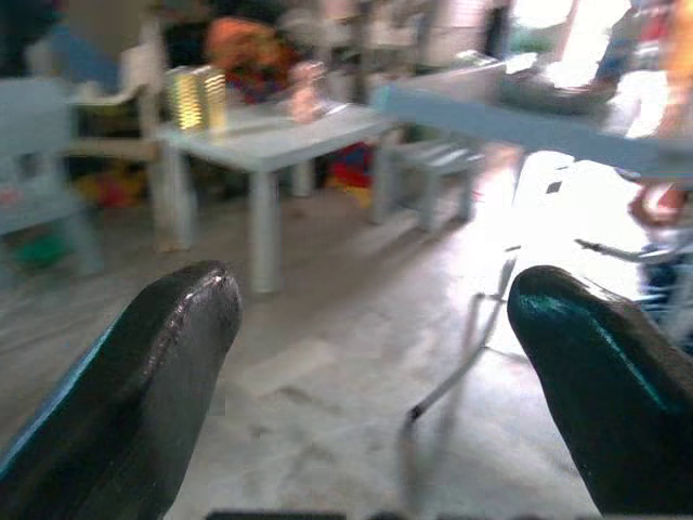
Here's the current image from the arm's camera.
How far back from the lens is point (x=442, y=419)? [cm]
~104.4 cm.
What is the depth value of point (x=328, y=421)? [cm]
~101.7 cm.
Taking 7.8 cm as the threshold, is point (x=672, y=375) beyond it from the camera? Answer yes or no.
No.
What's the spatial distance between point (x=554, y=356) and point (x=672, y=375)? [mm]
~24 mm.
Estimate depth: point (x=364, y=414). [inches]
~41.0 in.
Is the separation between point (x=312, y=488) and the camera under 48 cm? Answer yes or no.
No.
